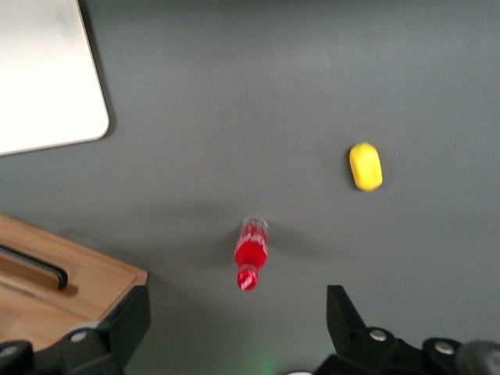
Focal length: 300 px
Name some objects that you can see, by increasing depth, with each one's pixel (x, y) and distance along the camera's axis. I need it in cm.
wooden box: [33, 308]; 44.4 cm
red bottle: [251, 255]; 46.1 cm
yellow block: [365, 162]; 49.4 cm
white tray: [51, 94]; 54.3 cm

